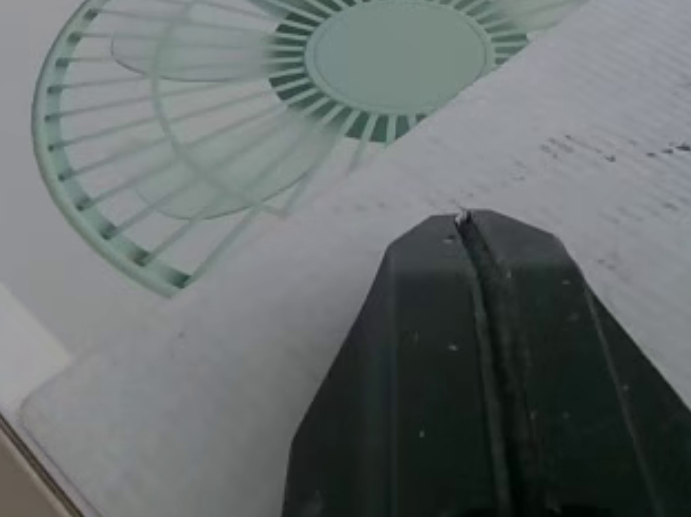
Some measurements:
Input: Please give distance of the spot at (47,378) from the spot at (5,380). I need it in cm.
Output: Around 0.5 cm.
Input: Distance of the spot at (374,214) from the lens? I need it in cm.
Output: Around 11.3 cm.
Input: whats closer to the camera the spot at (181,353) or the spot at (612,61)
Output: The spot at (181,353).
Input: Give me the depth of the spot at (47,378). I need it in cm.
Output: Around 10.2 cm.
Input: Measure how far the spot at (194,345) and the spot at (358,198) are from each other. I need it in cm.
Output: Around 2.9 cm.
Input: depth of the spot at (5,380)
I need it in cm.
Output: Around 10.2 cm.
